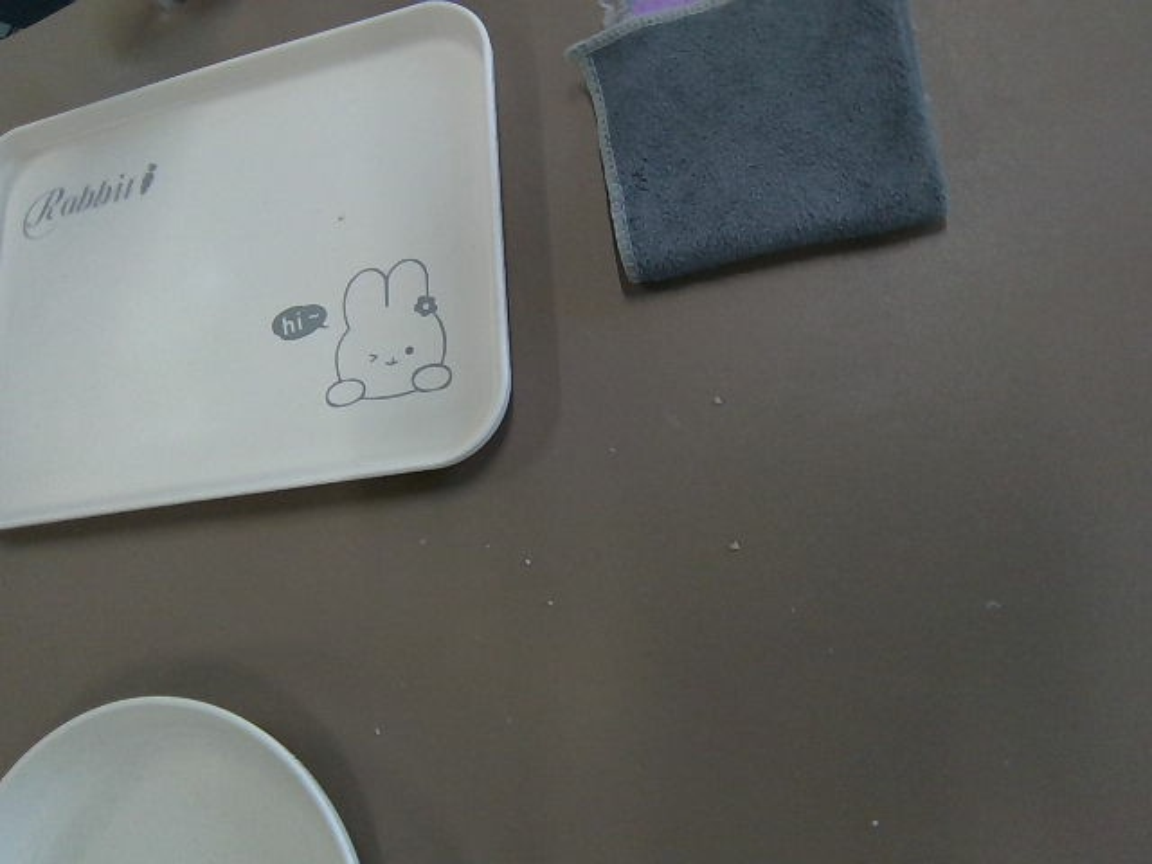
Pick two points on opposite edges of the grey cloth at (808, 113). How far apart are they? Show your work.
Real size ≈ 12.3 cm
Endpoints: (603, 156), (922, 90)
Size in the image = sqrt((922 - 603)^2 + (156 - 90)^2) = 326 px
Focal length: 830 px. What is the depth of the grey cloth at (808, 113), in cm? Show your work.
Distance from the camera = focal length * real size / size in the image = 830 * 12.3 / 326 = 31.3 cm
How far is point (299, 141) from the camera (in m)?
0.405
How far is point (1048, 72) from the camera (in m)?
0.309
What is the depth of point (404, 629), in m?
0.333
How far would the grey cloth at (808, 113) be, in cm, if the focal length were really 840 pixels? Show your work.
Distance from the camera = focal length * real size / size in the image = 840 * 12.3 / 326 = 31.7 cm
